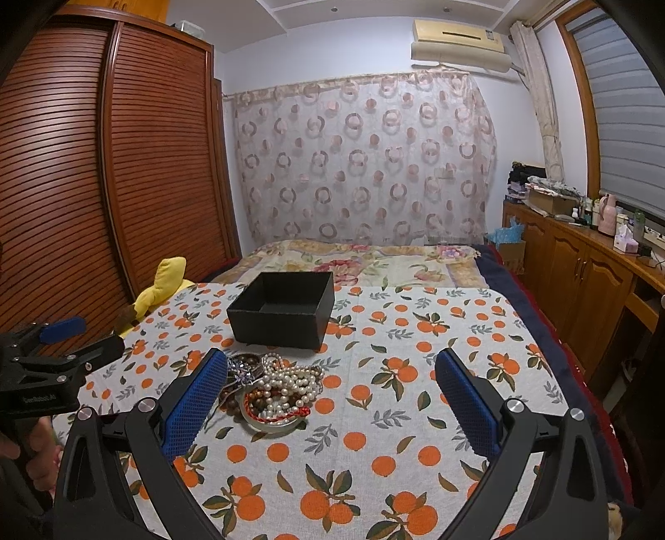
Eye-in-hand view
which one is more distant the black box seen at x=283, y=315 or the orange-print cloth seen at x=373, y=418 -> black box
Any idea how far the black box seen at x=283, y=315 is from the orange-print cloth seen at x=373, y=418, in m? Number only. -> 0.16
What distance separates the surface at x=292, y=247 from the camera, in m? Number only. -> 1.53
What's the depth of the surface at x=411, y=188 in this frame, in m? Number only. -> 1.98
